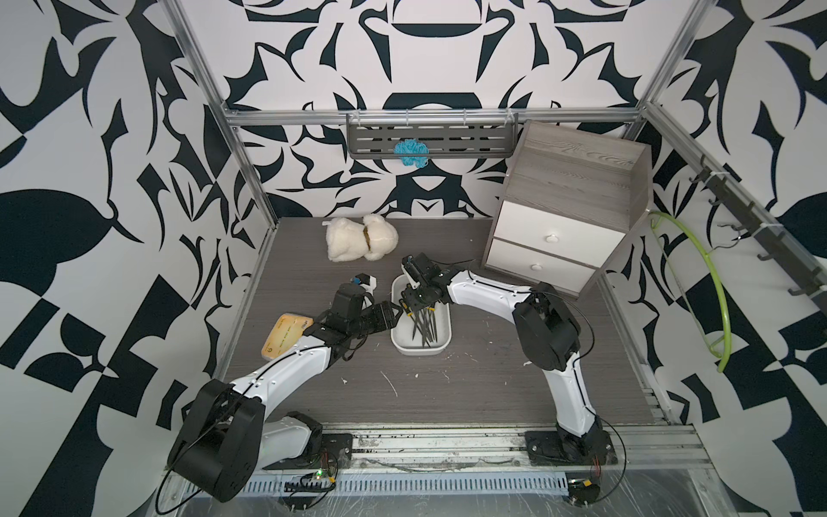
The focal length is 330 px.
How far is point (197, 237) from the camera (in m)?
0.855
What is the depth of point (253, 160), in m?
1.059
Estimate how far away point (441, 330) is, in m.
0.947
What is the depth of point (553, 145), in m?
0.951
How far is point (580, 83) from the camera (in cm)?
89.5
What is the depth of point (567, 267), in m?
0.915
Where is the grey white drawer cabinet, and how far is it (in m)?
(568, 201), 0.832 m
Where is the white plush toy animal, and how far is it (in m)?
(347, 240), 1.010 m
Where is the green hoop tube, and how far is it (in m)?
(656, 213), 0.873 m
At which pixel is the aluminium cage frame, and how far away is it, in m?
(231, 117), 0.926 m
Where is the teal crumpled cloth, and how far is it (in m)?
(407, 146), 0.923 m
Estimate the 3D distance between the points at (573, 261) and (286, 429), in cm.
79.8
